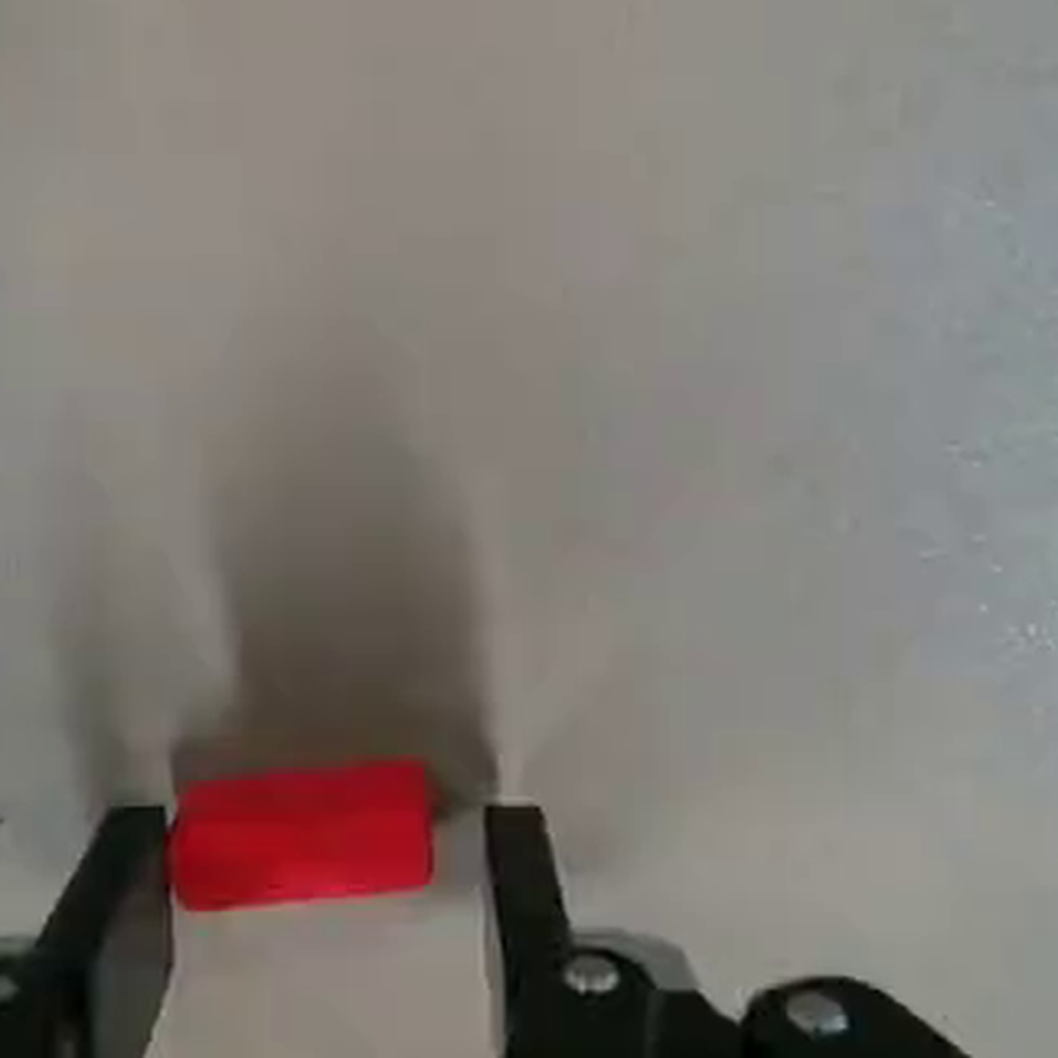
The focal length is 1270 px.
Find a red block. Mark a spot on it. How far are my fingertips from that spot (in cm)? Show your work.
Where the fingertips would meet: pixel (333, 863), depth: about 15.6 cm
Red block: pixel (285, 837), depth: about 15.2 cm
Ahead = object depth - fingertip depth = 15.2 - 15.6 = -0.4 cm
Right of the fingertips: about -0.5 cm
Down from the fingertips: about -0.4 cm
Straight-line distance = sqrt(ahead^2 + right^2 + down^2) = sqrt((-0.4)^2 + (-0.5)^2 + (-0.4)^2) = 0.8 cm
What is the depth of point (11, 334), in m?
0.151
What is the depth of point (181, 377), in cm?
15.2
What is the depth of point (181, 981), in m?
0.170
